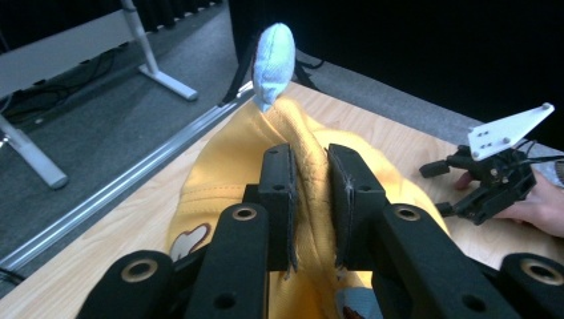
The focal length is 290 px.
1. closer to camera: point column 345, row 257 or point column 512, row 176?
Point column 345, row 257
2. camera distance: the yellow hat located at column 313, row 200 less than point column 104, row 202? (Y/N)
Y
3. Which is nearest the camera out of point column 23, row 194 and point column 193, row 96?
Point column 23, row 194
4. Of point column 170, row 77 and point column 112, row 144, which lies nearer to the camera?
Point column 112, row 144
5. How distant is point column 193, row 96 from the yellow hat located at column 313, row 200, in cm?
162 cm
